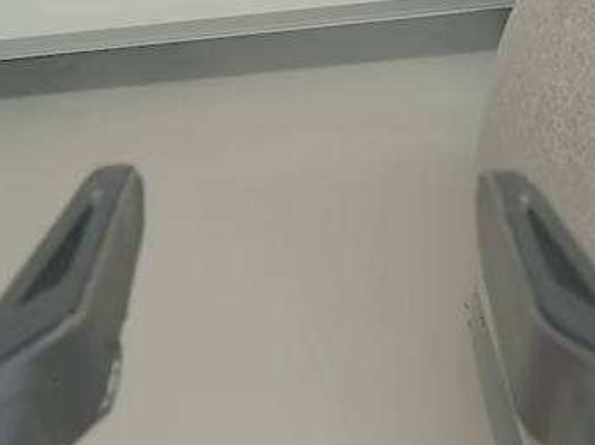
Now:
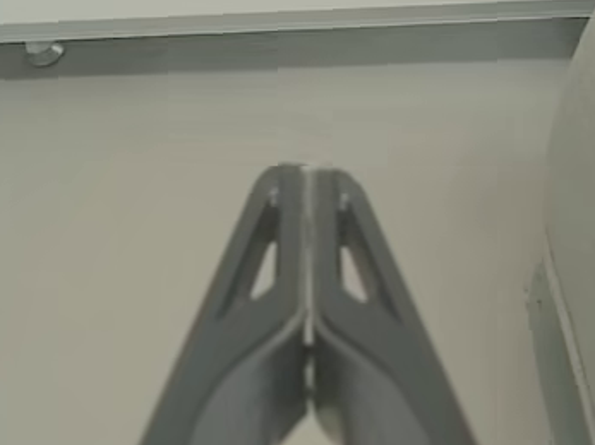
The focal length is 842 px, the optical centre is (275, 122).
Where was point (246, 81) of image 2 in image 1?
[164, 96]
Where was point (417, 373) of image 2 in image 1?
on the gripper
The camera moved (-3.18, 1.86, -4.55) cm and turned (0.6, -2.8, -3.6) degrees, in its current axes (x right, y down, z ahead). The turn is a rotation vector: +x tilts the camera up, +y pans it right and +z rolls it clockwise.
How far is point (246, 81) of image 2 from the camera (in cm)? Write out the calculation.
Match in image 1: (164, 96)
Lens distortion: small
Corrected for the turn = (164, 96) rotated by (-0.6, 2.8, 3.6) degrees = (207, 99)
Parallax in x = 207 - 246 = -39 px
Pixels from centre = 207 - 275 = -68 px
Depth = (focal length · move right - pixels from centre · move ahead) / parallax = (842 · (-3.18) - (-68) · (-4.55)) / (-39) = (-2677.56 - 309.4) / (-39) = -2986.96 / (-39) = 76.6 cm
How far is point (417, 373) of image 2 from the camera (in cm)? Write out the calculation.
Match in image 1: it moves with the camera, so can't triangulate
Depth ≈ 7.3 cm
